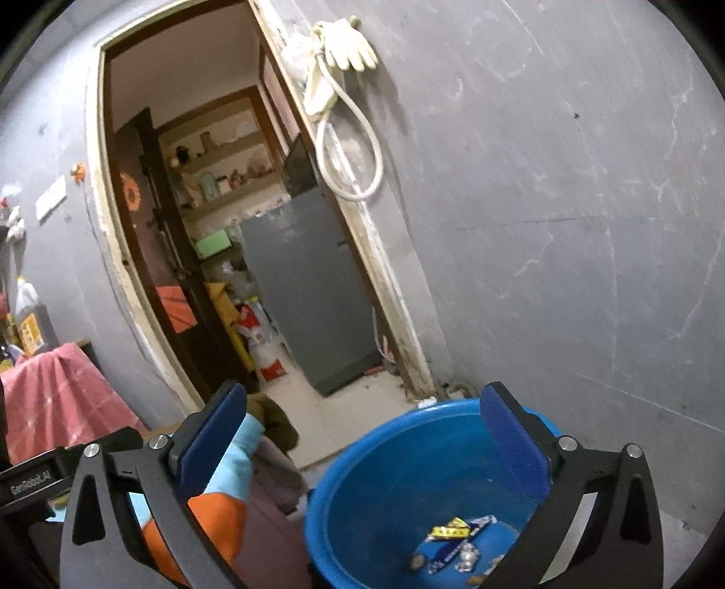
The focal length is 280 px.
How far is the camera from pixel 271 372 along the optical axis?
1.616 metres

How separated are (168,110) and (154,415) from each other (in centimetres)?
207.8

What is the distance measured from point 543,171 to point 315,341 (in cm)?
105.5

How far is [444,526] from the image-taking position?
13.43 inches

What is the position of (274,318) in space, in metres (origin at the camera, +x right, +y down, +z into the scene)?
(-0.354, 0.068, 1.119)

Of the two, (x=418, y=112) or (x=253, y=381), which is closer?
(x=418, y=112)

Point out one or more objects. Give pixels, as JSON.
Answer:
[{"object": "collected wrappers", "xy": [453, 544]}]

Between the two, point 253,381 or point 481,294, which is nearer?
point 481,294

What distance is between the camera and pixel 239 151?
5.755 feet

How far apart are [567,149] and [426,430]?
0.439 m

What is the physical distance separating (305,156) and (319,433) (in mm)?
1174

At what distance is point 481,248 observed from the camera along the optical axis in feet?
1.802

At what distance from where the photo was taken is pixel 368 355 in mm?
1275

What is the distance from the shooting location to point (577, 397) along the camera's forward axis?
41.5cm

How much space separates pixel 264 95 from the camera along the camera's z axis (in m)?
1.596

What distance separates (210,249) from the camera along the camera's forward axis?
1633mm

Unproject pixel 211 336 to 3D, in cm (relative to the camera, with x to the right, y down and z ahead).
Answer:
(-84.6, 19.8, 142.9)

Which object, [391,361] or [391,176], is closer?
[391,176]
